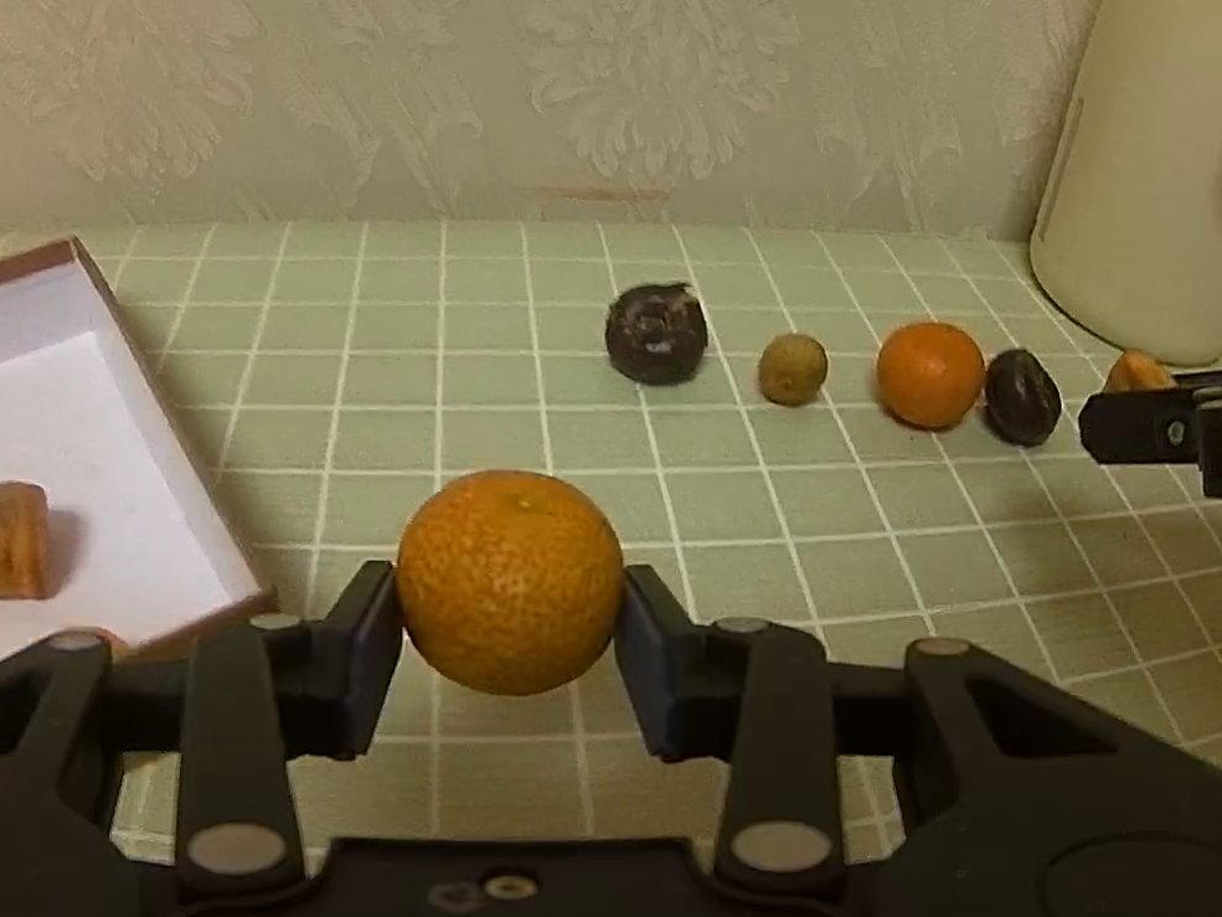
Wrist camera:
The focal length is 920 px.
(1) Suppose a depth sensor's output is colored so far things are bright and near things are dark. Which of the round mandarin near (511, 582) or the dark wrinkled fruit near (656, 334) shows up brighter?
Solution: The dark wrinkled fruit
(2) Using a camera frame where z increases straight out from the lens, is the z value of the cream jug larger than that of the round mandarin near (511, 582)?
Solution: Yes
(3) Should a person facing the camera turn left to look at the cream jug?
Solution: Yes
(4) With a gradient filter shading the upper part of the frame, which of the cream jug or the dark wrinkled fruit near (656, 334) receives heavier shading?
Solution: The cream jug
(5) If the photo is rotated 180 degrees, on which side of the cream jug does the dark wrinkled fruit near (656, 334) appear, left or right?
Solution: Right
